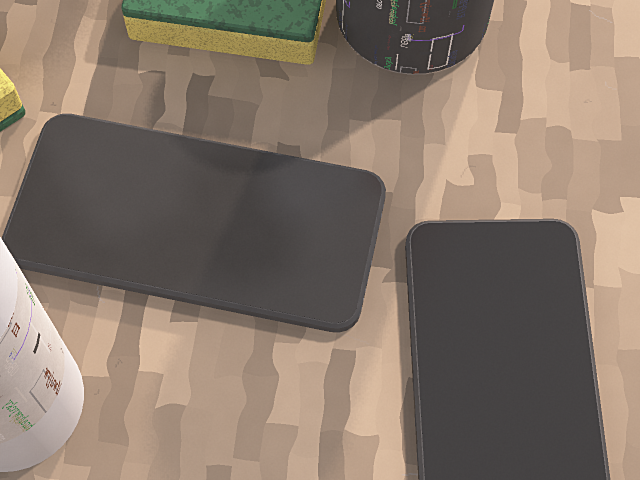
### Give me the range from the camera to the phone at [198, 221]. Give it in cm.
48.8

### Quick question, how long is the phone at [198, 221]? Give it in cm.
15.8

